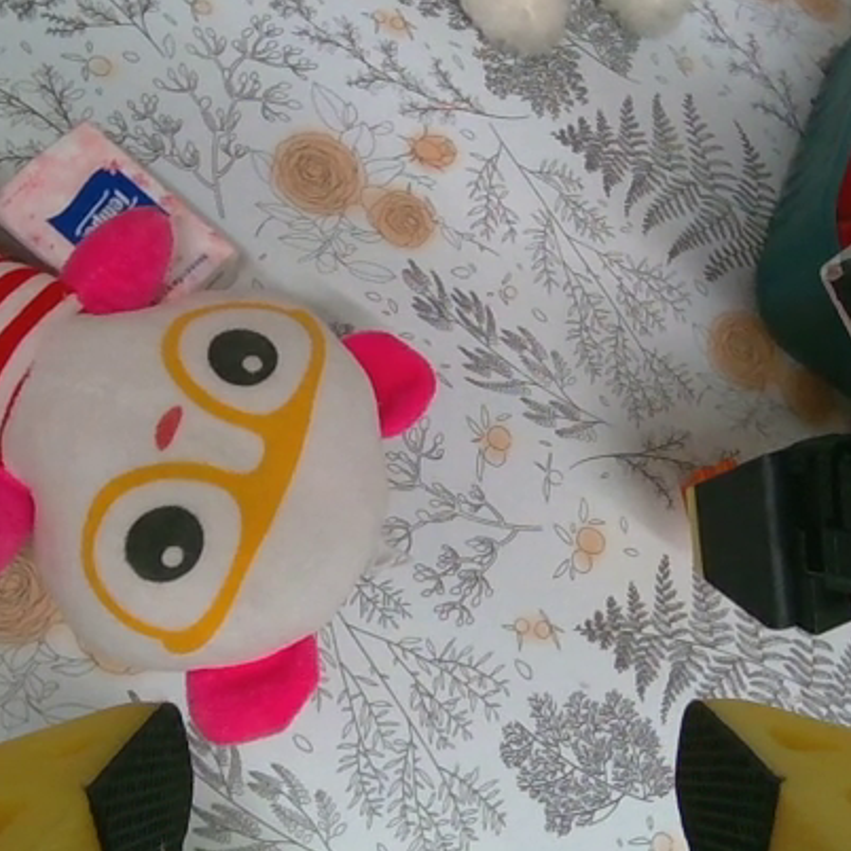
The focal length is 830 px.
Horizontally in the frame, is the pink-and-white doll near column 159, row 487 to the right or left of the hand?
left
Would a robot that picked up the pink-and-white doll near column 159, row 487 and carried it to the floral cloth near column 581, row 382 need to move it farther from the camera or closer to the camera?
farther
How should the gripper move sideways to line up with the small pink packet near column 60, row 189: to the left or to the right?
left
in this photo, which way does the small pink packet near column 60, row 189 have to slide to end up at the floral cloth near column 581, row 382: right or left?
right
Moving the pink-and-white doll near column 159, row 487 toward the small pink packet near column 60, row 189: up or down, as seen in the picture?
up
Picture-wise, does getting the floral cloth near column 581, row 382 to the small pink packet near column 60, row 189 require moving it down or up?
up
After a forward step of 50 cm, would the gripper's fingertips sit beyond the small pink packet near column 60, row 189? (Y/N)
Y.
